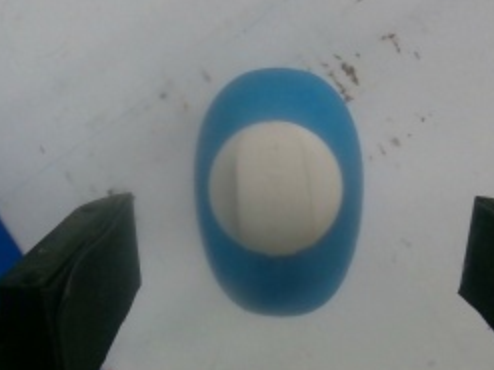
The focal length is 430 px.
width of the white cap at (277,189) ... 1.2 inches
